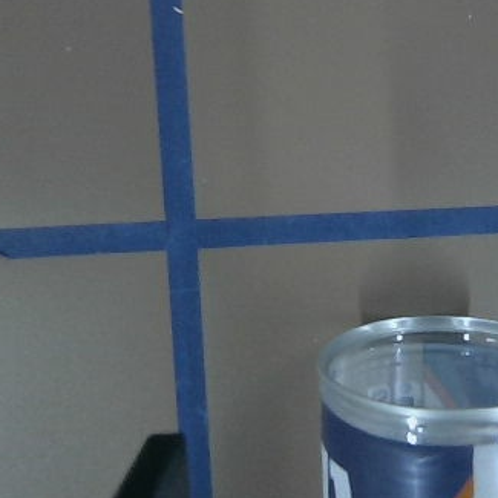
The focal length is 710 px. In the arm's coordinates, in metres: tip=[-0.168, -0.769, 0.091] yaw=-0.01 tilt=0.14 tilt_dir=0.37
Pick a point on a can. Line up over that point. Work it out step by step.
Can: pixel (423, 435)
Where the gripper would land: (381, 408)
Gap right in the image: about 0.010 m
Gap up in the image: about -0.005 m
Image right, in the arm's axes = (cos(yaw), sin(yaw)) = (cos(-0.01), sin(-0.01)) = (1.000, -0.010)
Image up, in the arm's axes = (-sin(yaw), cos(yaw)) = (0.010, 1.000)
Move = gap right * image right + gap up * image up = 0.010 * (1.000, -0.010) + (-0.005) * (0.010, 1.000) = (0.010, -0.005) m
Target = tip + move = (-0.168, -0.769) + (0.010, -0.005) = (-0.158, -0.774) m
Distance to move = sqrt(0.010^2 + (-0.005)^2) = 0.011 m
Lined up to begin with (within 0.02 m)? 0.011 < 0.02, so yes
